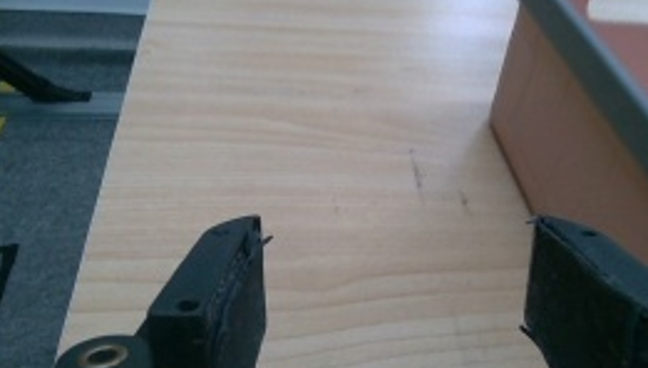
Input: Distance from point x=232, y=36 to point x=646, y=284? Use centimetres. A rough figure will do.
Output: 32 cm
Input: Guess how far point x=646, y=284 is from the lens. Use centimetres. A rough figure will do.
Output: 7 cm
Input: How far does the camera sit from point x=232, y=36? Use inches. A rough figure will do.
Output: 14 in
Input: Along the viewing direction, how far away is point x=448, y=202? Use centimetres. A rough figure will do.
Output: 26 cm
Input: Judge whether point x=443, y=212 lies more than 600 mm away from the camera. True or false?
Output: False
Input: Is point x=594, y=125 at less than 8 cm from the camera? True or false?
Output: False
